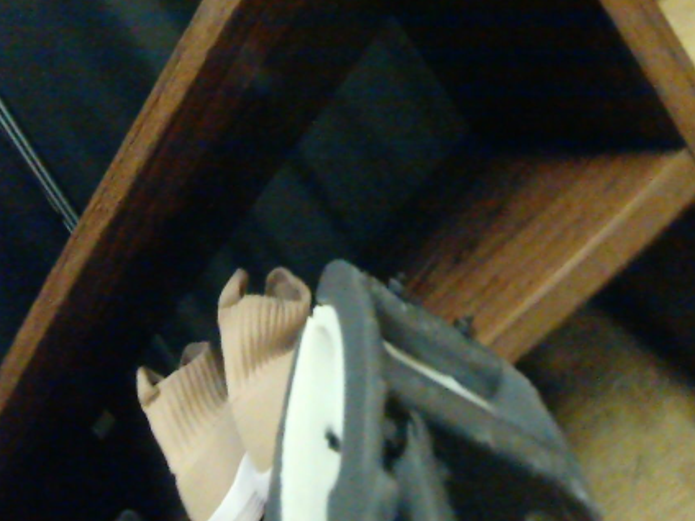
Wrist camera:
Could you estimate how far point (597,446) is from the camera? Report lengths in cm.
28 cm
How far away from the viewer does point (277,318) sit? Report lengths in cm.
22 cm
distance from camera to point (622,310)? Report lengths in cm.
32 cm
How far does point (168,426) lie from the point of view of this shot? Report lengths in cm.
22 cm
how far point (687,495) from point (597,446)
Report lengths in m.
0.05 m
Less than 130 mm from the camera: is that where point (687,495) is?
nope
